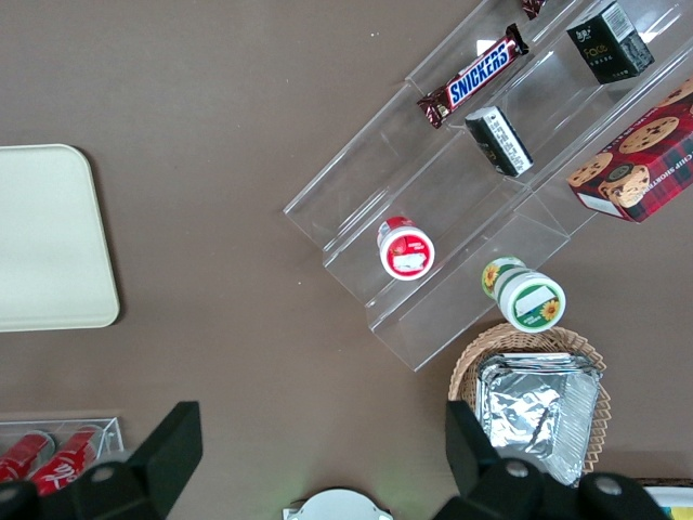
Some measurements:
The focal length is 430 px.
the depth at the spot at pixel (x=459, y=108)?
=> Roughly 20.8 inches
How far is the spot at pixel (x=508, y=373) from where the picture was taken?
=> Roughly 22.7 inches
Say the depth of the spot at pixel (x=358, y=195).
=> Roughly 22.4 inches
Can you tell how far the spot at pixel (x=570, y=278) is from the camera?
=> Roughly 23.8 inches
Need to know how much deeper the spot at pixel (x=310, y=250) is than the spot at pixel (x=223, y=37).
=> Roughly 3.2 inches
is the spot at pixel (x=180, y=322) further away than 14 inches from cam
True or false?
=> True
